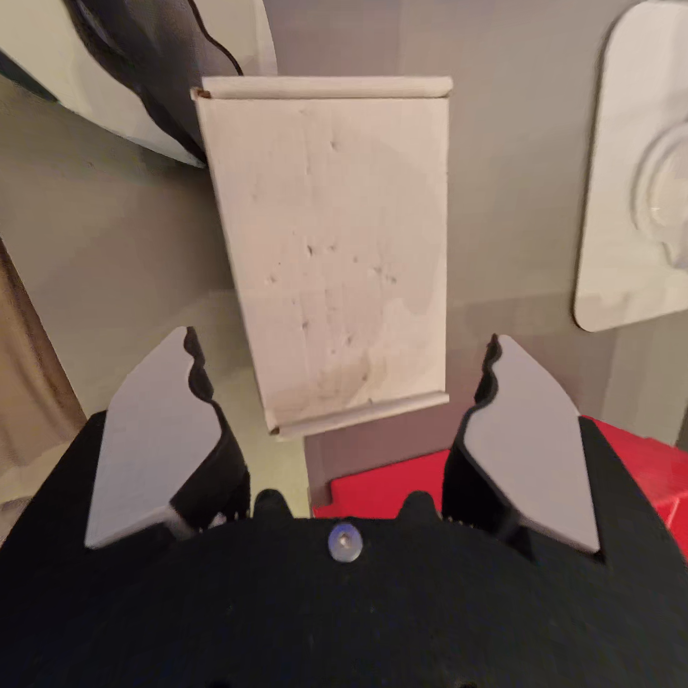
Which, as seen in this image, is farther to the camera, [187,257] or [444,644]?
[187,257]

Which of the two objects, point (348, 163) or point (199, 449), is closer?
point (199, 449)

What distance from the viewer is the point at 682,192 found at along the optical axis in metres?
0.23

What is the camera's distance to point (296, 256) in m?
0.13

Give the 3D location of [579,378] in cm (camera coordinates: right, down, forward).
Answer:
(22.9, 3.3, 28.0)

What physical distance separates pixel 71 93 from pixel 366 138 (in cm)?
10.8

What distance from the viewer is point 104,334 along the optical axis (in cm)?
16.4

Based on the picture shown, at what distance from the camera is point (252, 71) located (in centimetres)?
11.6

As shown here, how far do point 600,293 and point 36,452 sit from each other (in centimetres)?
44.9

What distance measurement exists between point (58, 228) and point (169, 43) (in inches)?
4.13

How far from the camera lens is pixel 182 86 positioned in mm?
143

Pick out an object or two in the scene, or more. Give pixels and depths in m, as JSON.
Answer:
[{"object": "white mailer box", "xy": [327, 253], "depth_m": 0.131}, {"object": "grey worktop", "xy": [111, 242], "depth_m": 0.153}]

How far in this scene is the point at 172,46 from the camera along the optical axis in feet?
0.45

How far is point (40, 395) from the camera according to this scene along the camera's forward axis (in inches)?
6.96

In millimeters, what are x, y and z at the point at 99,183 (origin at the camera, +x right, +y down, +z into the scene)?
(-123, -81, 145)

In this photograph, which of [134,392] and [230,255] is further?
[230,255]

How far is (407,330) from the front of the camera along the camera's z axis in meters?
0.15

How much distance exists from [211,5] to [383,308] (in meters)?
0.12
